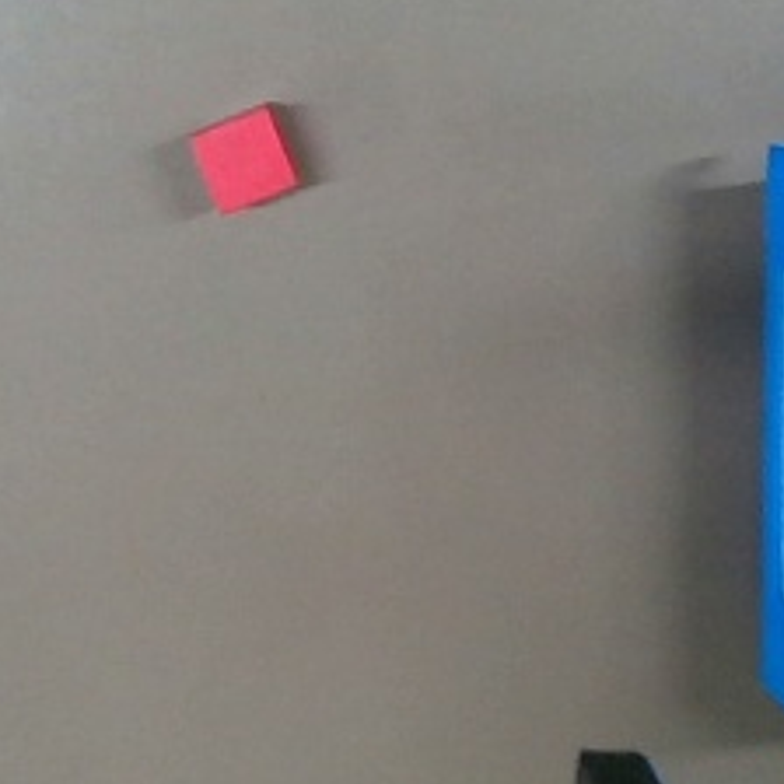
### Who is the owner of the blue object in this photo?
The photo does not indicate who owns the blue object.

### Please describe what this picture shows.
The picture shows a small red cube on a plain grey surface, with part of a blue object at the right edge and a dark tip, probably part of the gripper, at the bottom edge.

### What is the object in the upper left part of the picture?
A red cube.

### the red cube near column 243, row 162 how wide
Answer in centimeters.
about 3.8 centimeters

